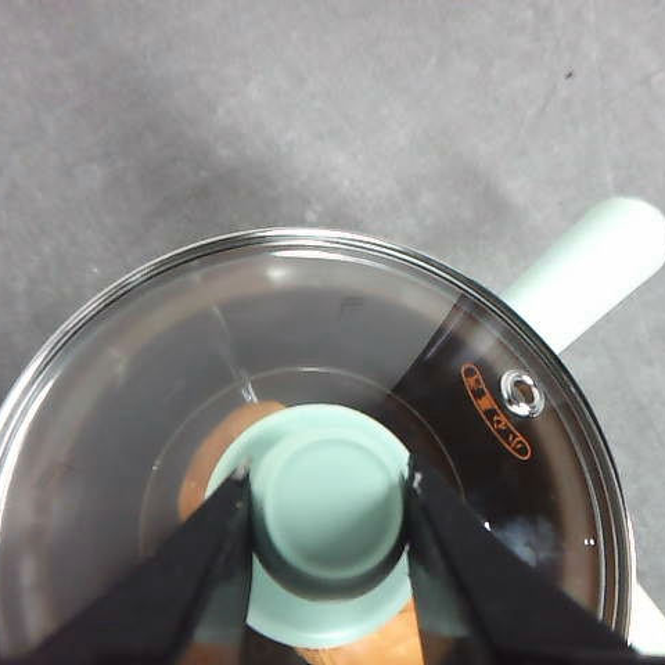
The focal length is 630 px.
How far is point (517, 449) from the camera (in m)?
0.173
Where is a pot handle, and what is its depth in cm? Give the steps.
Location: (618, 245)
Edges: (562, 234), (622, 298)
Size in pixels = sqrt((622 - 562)**2 + (298 - 234)**2) = 88 px
Real size ~ 3.0 cm
Depth = focal length * real size / size in pixels = 630 * 3.0 / 88 = 21.5 cm
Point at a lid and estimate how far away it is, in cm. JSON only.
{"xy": [240, 329], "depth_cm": 17.9}
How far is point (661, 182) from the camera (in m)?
0.368
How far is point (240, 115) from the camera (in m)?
0.360
